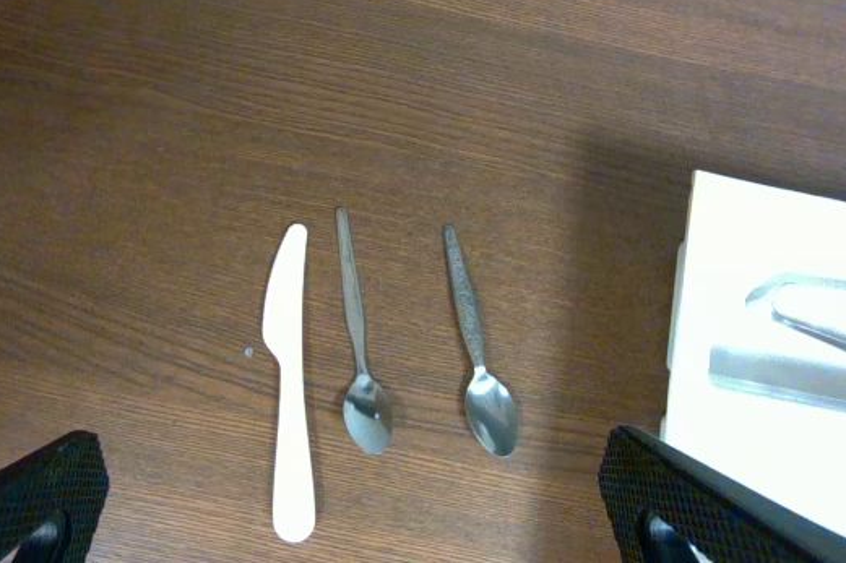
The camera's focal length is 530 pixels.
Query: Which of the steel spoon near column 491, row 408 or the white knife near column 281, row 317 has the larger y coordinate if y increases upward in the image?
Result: the white knife
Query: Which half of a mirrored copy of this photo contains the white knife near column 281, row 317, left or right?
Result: right
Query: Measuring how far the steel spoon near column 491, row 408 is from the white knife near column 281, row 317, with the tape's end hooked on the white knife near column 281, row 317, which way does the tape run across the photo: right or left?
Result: right
